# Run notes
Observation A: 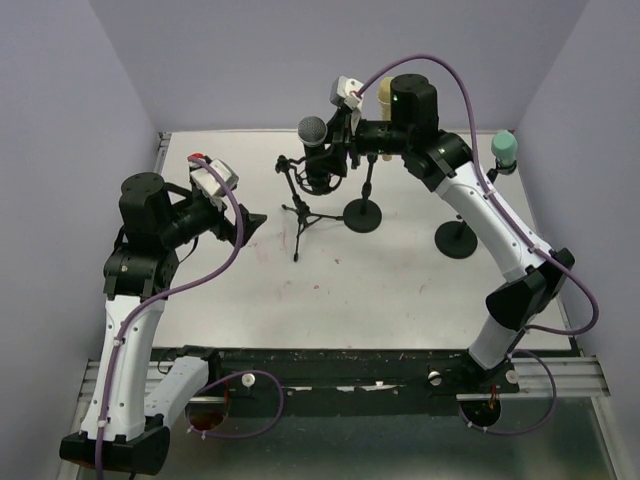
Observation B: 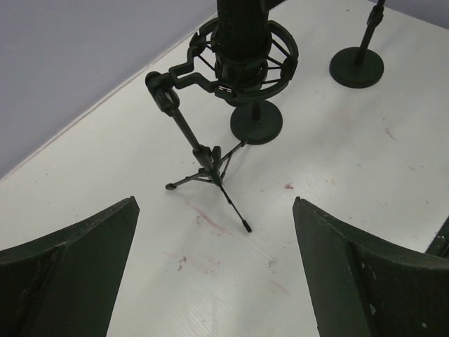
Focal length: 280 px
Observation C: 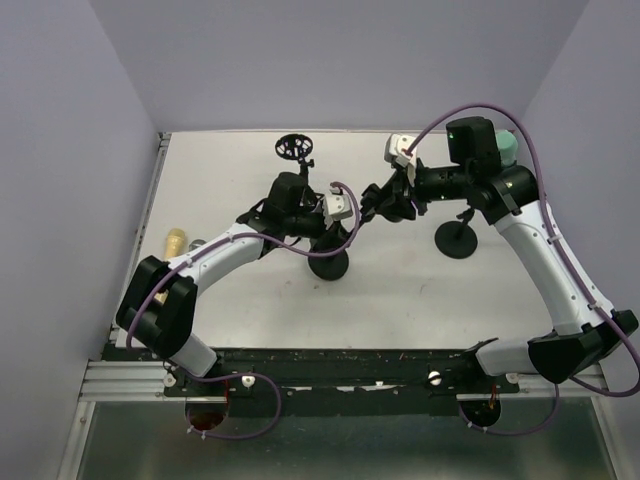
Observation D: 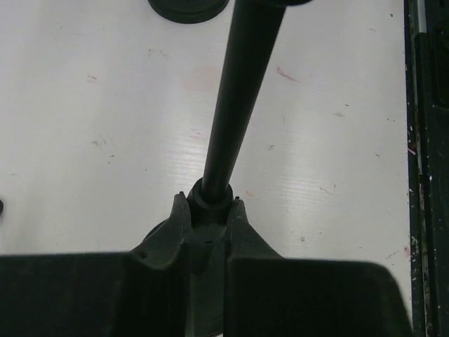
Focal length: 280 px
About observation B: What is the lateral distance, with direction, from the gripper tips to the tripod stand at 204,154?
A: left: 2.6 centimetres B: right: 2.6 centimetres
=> A
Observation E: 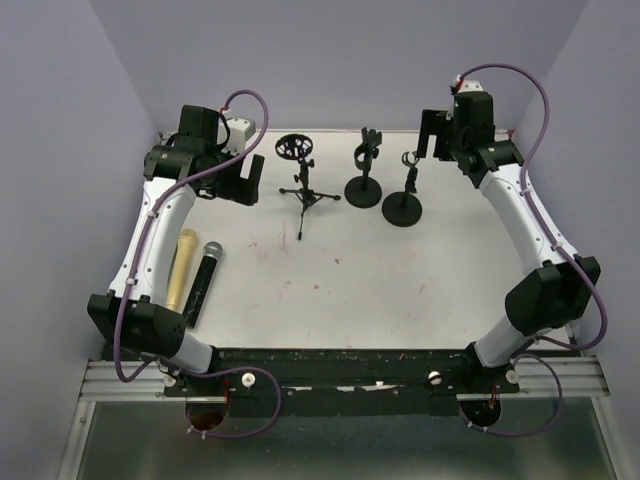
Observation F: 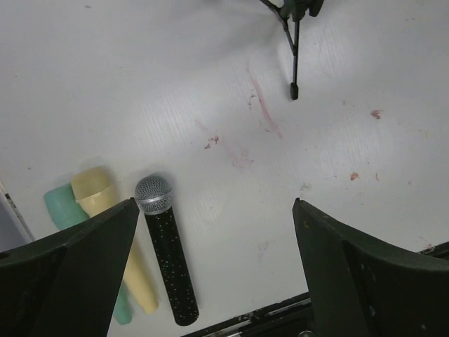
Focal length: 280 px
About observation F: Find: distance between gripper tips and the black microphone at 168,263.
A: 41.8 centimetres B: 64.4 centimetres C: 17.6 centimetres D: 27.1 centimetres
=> D
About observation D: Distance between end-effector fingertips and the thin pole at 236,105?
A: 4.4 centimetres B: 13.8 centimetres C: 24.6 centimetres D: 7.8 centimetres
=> D
